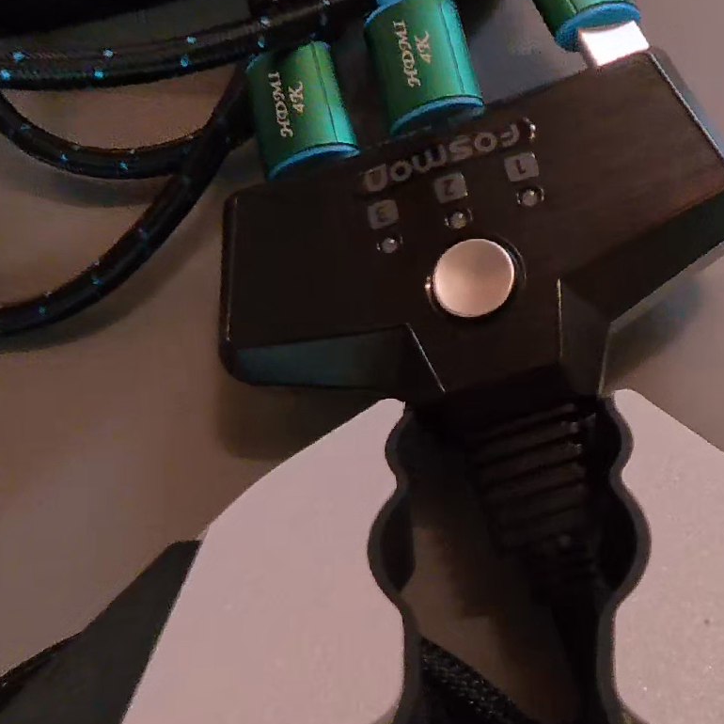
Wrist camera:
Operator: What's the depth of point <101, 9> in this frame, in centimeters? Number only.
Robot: 22.7
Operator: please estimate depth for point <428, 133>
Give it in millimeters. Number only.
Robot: 148
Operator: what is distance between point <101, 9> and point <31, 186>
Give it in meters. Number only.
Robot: 0.052
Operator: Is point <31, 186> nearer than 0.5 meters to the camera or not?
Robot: Yep
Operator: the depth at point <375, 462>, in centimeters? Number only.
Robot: 10.8
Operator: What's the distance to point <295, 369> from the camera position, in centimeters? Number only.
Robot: 14.7
